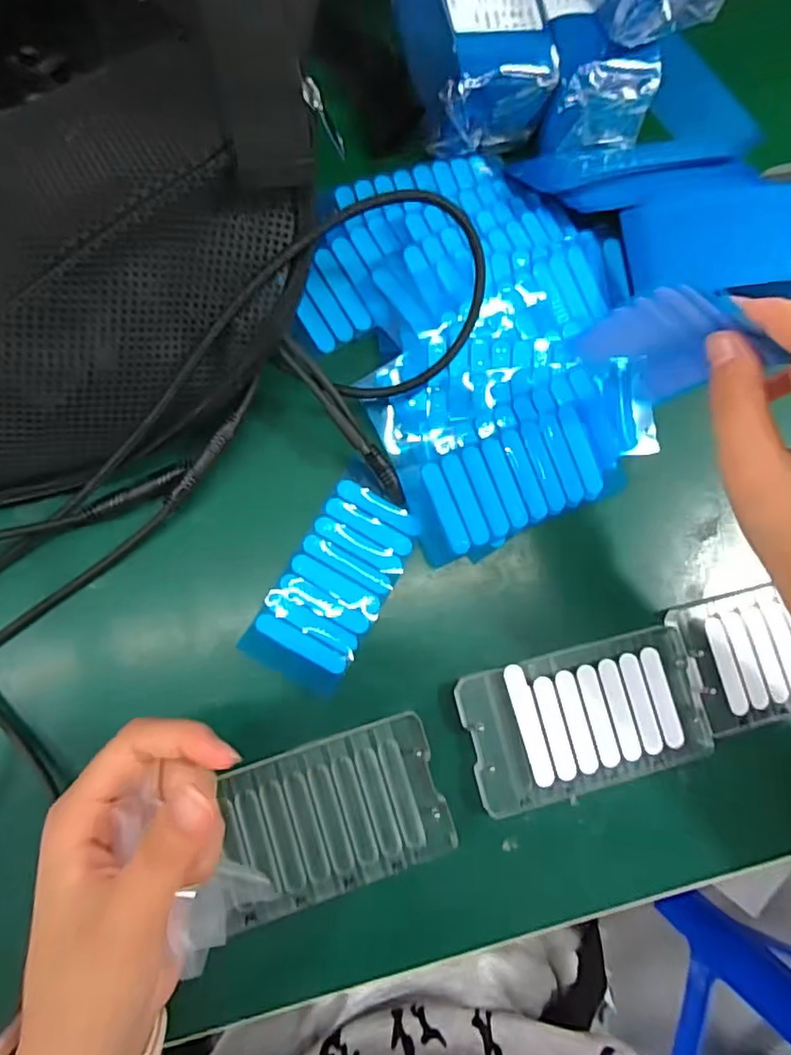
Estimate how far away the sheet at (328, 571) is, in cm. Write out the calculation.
Opposite edges: (386, 497), (284, 674)
True size ≈ 10.9 cm
Apparent size = sqrt((386 - 284)^2 + (674 - 497)^2) = 204 px
Focal length ≈ 590 px
Depth = focal length * true size / apparent size = 590 * 10.9 / 204 = 31.5 cm
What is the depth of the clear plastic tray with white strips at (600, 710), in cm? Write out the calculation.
Opposite edges: (473, 751), (701, 690)
True size ≈ 12.2 cm
Apparent size = sqrt((701 - 473)^2 + (751 - 690)^2) = 236 px
Depth = focal length * true size / apparent size = 590 * 12.2 / 236 = 30.5 cm
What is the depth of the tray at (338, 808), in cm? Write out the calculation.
Opposite edges: (225, 852), (433, 777)
True size ≈ 10.8 cm
Apparent size = sqrt((433 - 225)^2 + (852 - 777)^2) = 221 px
Depth = focal length * true size / apparent size = 590 * 10.8 / 221 = 28.8 cm
